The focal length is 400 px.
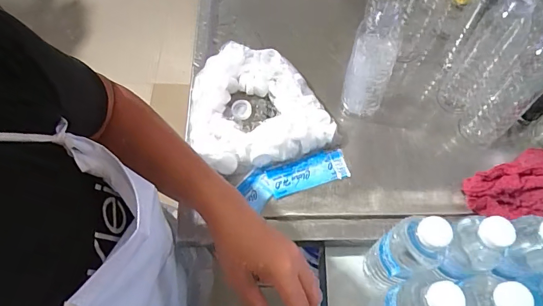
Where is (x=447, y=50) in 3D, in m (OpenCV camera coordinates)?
(0.299, -0.175, 0.682)

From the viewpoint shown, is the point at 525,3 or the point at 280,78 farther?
the point at 280,78

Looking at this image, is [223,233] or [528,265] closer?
[223,233]

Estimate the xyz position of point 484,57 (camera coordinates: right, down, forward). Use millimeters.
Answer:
(306, -138, 577)

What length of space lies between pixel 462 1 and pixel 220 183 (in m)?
0.563

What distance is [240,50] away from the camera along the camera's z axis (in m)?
0.657

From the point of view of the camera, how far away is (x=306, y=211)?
22.69 inches

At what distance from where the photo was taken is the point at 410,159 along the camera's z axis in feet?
2.072

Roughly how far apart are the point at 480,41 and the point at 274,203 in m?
0.369

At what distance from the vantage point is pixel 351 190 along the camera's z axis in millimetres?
598

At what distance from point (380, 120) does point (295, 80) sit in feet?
0.505

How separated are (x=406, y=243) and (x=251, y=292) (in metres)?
0.195

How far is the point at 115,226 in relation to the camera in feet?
0.986

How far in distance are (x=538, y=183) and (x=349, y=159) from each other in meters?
0.259

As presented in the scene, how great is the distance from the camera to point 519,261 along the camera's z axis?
43.0 centimetres

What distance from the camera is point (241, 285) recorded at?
0.373m

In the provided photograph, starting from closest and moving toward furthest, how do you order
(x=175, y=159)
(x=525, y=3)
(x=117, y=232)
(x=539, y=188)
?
(x=117, y=232) → (x=175, y=159) → (x=525, y=3) → (x=539, y=188)

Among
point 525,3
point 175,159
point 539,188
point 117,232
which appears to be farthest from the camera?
point 539,188

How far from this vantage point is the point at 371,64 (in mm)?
537

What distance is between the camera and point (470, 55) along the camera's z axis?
0.581 meters

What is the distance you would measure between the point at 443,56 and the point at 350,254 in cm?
37.9

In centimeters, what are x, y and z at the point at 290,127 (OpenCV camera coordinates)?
(2.8, -3.9, 60.7)

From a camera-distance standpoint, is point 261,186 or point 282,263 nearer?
point 282,263
